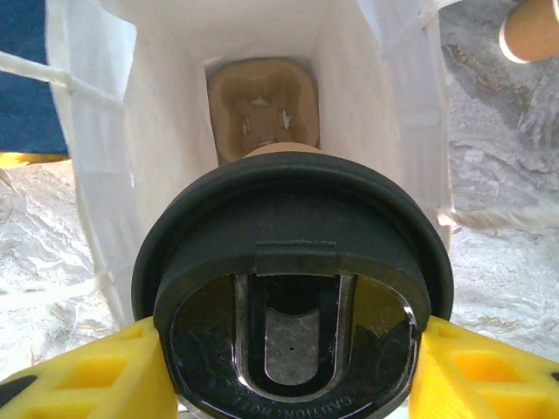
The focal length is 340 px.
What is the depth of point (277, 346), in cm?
8.1
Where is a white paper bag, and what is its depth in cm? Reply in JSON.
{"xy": [141, 60], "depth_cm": 18.4}
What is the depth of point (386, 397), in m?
0.085
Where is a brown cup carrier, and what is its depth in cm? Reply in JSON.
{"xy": [263, 99], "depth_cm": 36.0}
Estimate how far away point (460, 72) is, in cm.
39.2
